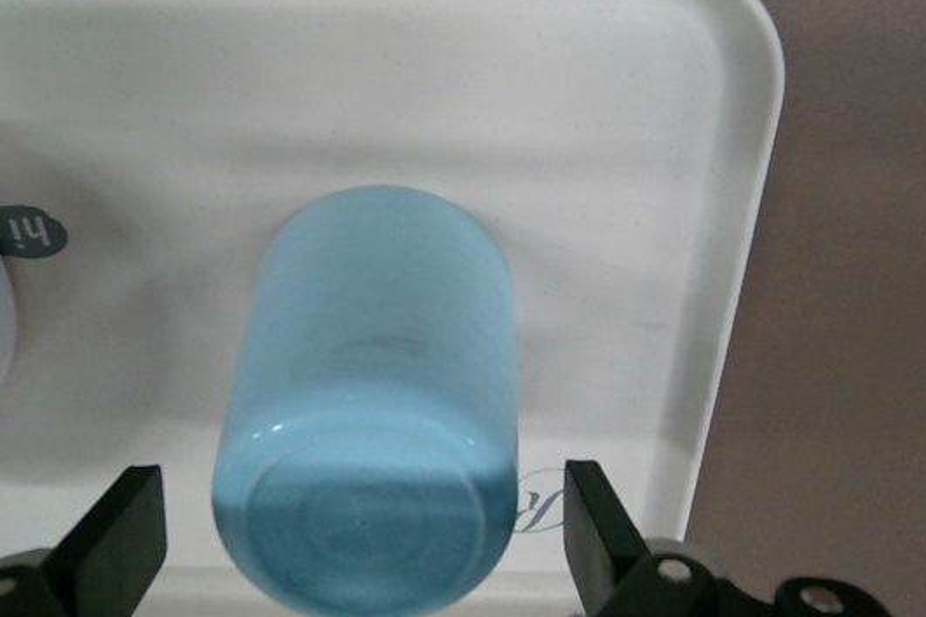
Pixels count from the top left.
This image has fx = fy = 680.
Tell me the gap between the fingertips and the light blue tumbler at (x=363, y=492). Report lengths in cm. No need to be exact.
That's about 5 cm.
